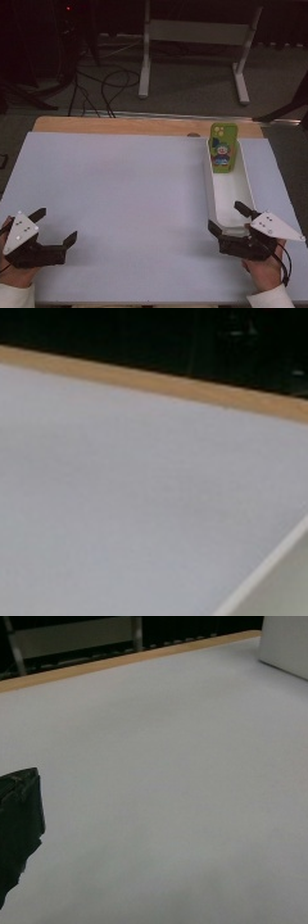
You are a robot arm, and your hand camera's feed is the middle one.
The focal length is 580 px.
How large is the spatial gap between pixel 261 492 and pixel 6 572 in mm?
163

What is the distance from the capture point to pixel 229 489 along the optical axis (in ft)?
1.20

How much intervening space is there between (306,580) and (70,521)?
190 millimetres

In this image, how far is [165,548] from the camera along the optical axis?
31.0 centimetres

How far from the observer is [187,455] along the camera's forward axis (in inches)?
16.09

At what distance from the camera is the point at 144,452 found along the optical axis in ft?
1.36

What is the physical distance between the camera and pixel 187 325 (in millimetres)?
1644

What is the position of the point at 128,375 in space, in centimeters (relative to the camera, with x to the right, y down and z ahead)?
(-2.8, -9.0, 62.3)

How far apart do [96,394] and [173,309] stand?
1.18 metres

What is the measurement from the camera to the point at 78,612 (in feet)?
0.87

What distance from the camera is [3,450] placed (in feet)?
1.39

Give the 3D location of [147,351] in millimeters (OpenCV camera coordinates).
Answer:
(-23, -316, 1722)

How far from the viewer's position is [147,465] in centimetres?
39.6

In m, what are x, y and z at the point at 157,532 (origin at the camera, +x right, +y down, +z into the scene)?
(0.002, 0.040, 0.324)

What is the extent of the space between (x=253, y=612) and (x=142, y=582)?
0.15 meters

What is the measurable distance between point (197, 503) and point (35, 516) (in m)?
0.10

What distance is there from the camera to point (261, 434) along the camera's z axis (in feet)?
1.44

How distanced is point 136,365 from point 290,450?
4.493 ft
